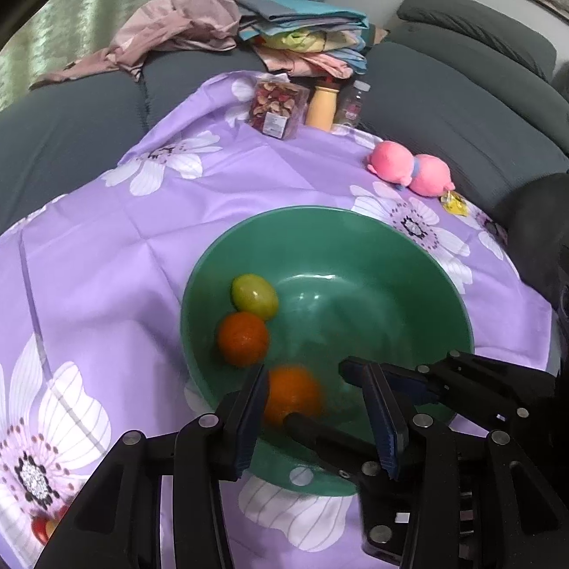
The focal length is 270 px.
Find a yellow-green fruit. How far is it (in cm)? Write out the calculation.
Location: (254, 296)
Edges: (231, 286), (278, 304)
Apparent size = √((278 - 231)² + (304 - 286)²) = 50 px
True size ≈ 4.2 cm
Depth = focal length × true size / apparent size = 270 × 4.2 / 50 = 22.7 cm
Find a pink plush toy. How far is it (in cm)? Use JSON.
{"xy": [408, 168], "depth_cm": 44.7}
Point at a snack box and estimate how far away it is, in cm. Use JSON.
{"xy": [276, 109], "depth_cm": 42.0}
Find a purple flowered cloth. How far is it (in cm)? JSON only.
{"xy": [115, 244], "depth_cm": 23.5}
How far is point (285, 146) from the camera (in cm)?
45.3
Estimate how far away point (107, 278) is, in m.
0.207
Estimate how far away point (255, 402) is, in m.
0.092
